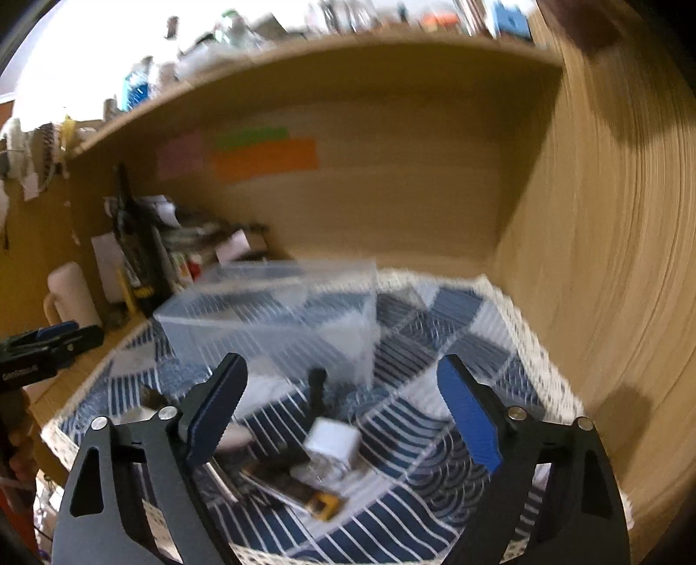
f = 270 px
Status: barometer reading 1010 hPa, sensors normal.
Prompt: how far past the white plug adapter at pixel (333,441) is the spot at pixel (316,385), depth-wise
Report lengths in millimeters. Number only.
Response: 67

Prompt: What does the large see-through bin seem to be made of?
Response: Clear plastic

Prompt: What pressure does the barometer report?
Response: 1010 hPa

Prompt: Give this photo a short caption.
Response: Gripper over a cluttered desk with a blue patterned cloth

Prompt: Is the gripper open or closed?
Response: Open

